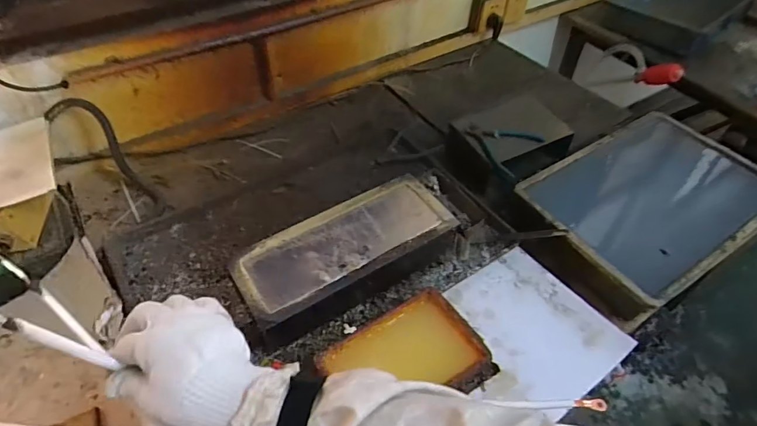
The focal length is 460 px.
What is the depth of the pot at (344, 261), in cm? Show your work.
Opposite edges: (250, 310), (443, 203)
Real size ≈ 35.6 cm
Apparent size = √((443 − 250)² + (310 − 203)²) = 221 px
Depth = focal length × real size / apparent size = 460 × 35.6 / 221 = 74.1 cm
